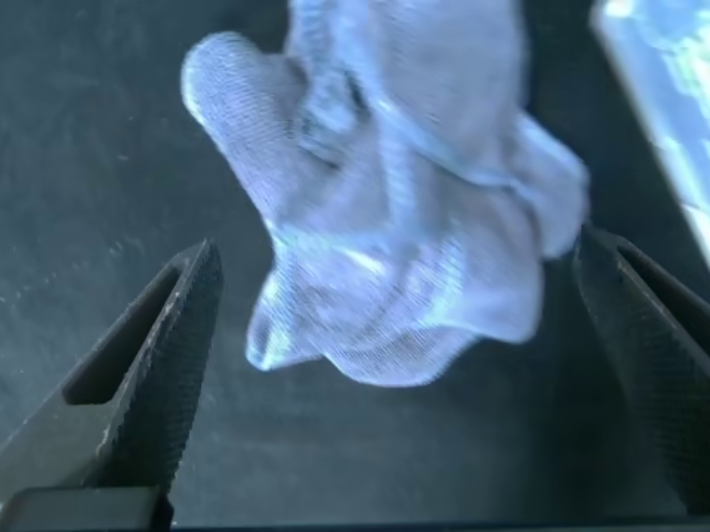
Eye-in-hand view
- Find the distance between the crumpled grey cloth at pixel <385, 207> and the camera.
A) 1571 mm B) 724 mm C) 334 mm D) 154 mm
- D)
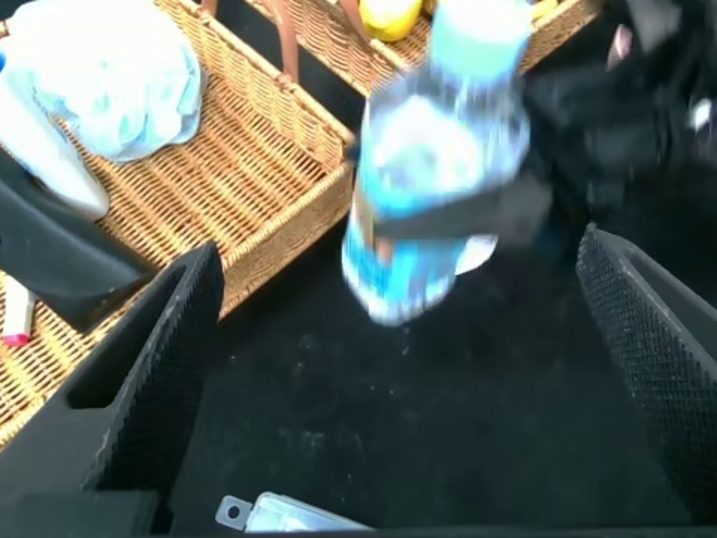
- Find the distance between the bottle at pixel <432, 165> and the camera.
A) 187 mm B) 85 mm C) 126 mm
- A)
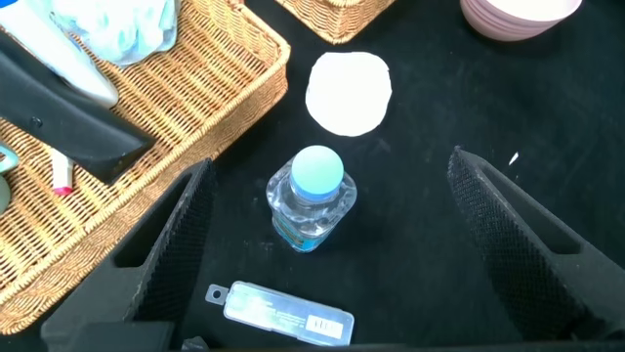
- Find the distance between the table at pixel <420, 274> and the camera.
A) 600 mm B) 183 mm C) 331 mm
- C)
